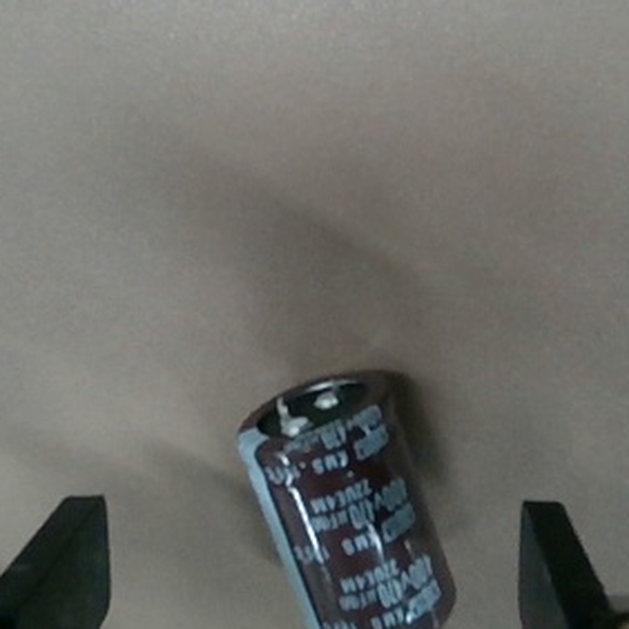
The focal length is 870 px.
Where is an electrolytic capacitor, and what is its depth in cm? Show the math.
Pixel: (349, 520)
Opposite edges: (275, 545), (422, 499)
Span in pixels = √((422 − 275)² + (545 − 499)²) = 154 px
Real span ≈ 2.8 cm
Distance from the camera = focal length × real span / span in pixels = 870 × 2.8 / 154 = 15.8 cm
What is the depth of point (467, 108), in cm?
16.2
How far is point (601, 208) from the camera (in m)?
0.165
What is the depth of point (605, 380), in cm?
17.3
